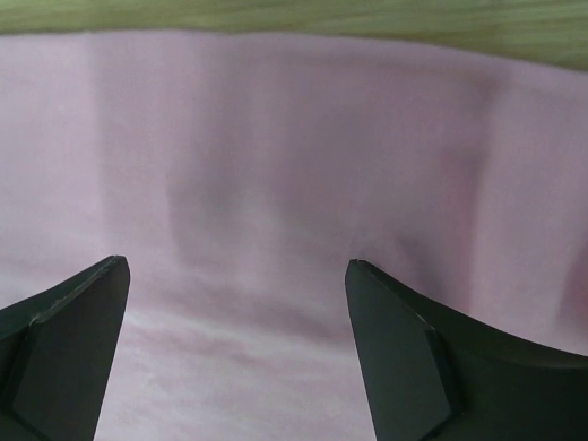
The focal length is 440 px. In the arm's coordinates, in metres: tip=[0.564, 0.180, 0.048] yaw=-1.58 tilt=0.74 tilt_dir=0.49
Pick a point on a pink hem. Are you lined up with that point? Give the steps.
Pink hem: pixel (241, 169)
Where the gripper would land if lowered straight down: (257, 247)
Gap right in the picture ≈ -0.006 m
Gap up in the picture ≈ 0.029 m
Picture right, in the arm's axes = (cos(yaw), sin(yaw)) = (cos(-1.58), sin(-1.58)) = (-0.009, -1.000)
Picture up, in the arm's axes = (-sin(yaw), cos(yaw)) = (1.000, -0.009)
Move = gap right · picture right + gap up · picture up = -0.006 · (-0.009, -1.000) + 0.029 · (1.000, -0.009) = (0.029, 0.006) m
New position = tip + move = (0.564, 0.180) + (0.029, 0.006) = (0.593, 0.186) m
Distance to move = √(0.029² + 0.006²) = 0.030 m
Lined up (within 0.02 m)? 0.030 ≥ 0.02, so no
